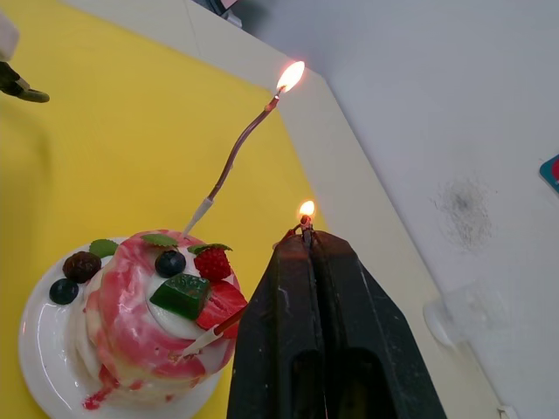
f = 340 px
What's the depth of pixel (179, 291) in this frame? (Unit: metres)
The camera is 0.157 metres from pixel (179, 291).
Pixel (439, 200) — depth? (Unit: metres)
Around 0.619 metres.
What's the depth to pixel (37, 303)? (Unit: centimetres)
18.5 centimetres, roughly.
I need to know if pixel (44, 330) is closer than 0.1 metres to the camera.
No
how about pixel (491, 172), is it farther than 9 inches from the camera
Yes
